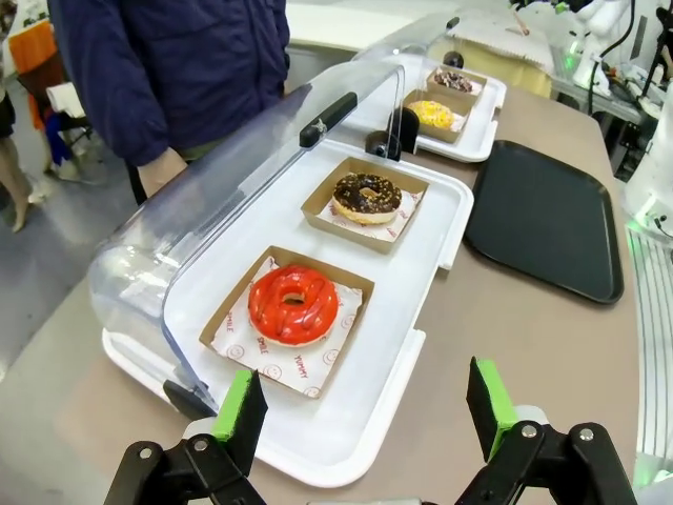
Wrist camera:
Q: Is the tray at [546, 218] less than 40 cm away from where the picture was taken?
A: No
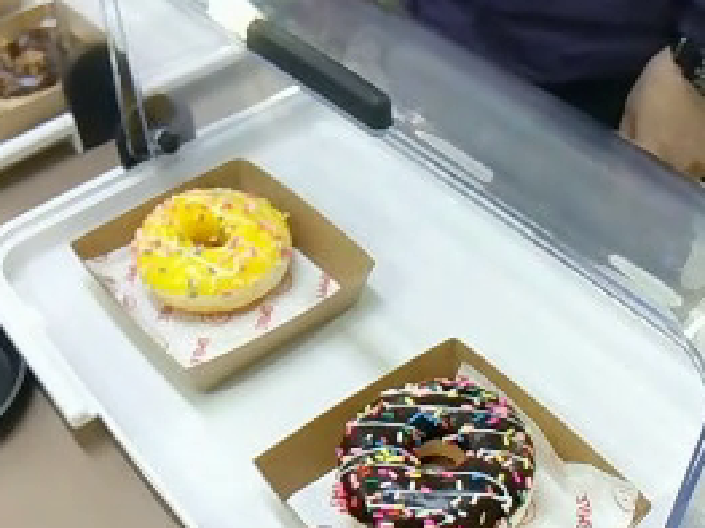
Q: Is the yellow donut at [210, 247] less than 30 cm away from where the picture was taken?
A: No
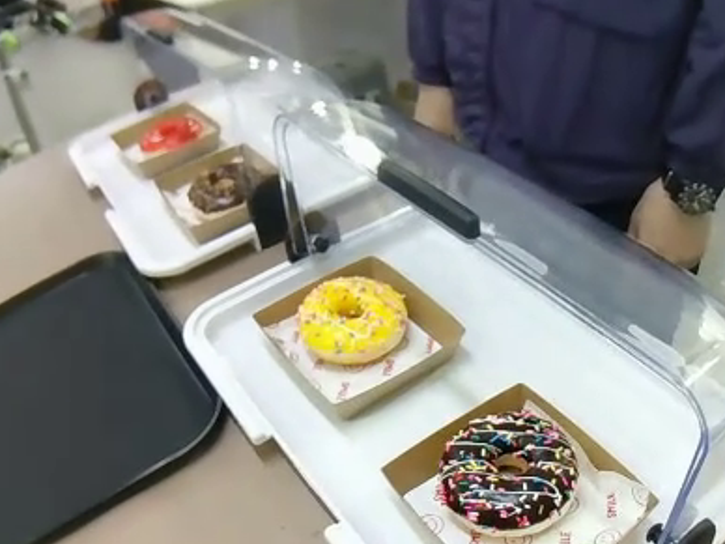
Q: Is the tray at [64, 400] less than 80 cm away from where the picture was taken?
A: Yes
